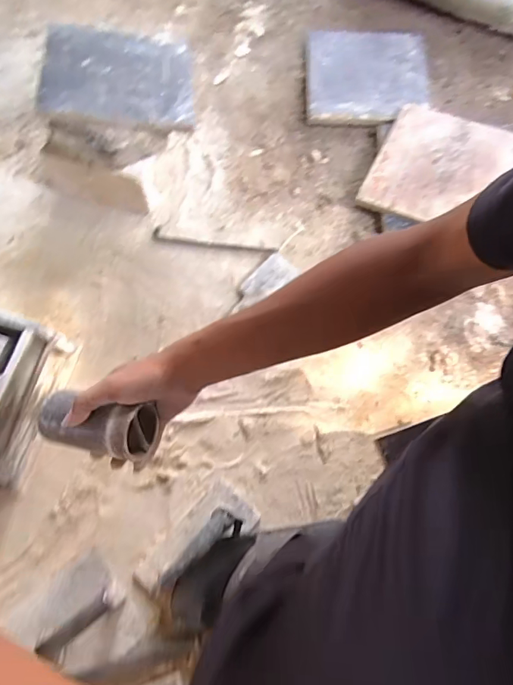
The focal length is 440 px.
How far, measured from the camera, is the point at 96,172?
29.57 inches

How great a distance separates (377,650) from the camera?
218mm

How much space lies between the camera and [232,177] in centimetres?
85.8

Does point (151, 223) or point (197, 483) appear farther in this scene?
point (151, 223)

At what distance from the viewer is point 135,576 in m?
0.633

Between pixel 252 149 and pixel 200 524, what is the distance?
0.702 meters

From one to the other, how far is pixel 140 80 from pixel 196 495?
68.0cm

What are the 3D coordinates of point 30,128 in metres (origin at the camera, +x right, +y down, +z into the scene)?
(-0.448, -0.424, 0.873)

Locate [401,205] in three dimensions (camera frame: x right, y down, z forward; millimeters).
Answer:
(260, -246, 790)

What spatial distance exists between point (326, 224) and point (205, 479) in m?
0.497

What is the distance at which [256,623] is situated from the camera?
226 mm

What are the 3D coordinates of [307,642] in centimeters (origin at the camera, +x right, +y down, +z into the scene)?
(2.5, 14.9, 21.9)

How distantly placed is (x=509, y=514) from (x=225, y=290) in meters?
0.567

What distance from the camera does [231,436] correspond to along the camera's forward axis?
0.697 metres

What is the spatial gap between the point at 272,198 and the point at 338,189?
127 mm

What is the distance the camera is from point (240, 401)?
72.3 centimetres

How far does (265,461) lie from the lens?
2.247 feet

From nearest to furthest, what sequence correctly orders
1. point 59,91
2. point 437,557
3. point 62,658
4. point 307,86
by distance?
1. point 437,557
2. point 62,658
3. point 59,91
4. point 307,86

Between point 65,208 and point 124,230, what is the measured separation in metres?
0.118

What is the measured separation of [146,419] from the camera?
1.492 feet

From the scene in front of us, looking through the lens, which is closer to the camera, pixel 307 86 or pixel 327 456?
pixel 327 456

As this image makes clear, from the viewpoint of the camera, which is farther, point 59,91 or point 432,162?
point 432,162

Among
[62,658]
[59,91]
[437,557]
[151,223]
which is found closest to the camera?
[437,557]
